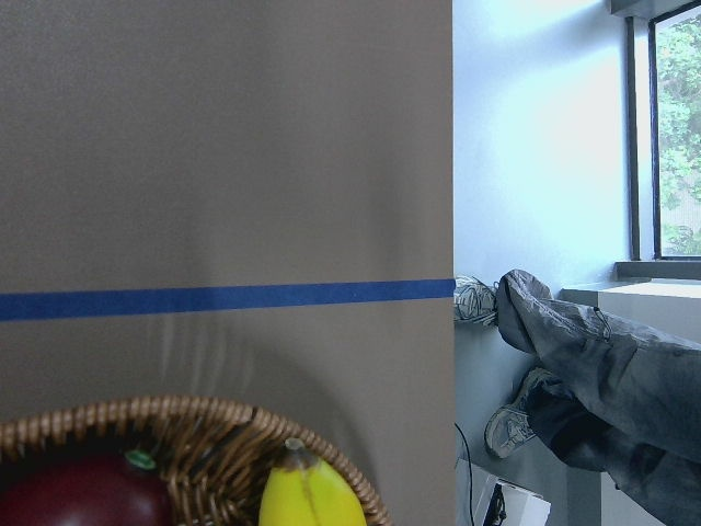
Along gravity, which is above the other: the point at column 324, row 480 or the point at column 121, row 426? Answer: point at column 324, row 480
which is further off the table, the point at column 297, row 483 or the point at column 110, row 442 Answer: point at column 297, row 483
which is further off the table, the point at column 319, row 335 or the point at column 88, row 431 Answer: point at column 88, row 431
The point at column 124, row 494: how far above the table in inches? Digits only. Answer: 2
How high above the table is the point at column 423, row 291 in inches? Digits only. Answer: 0
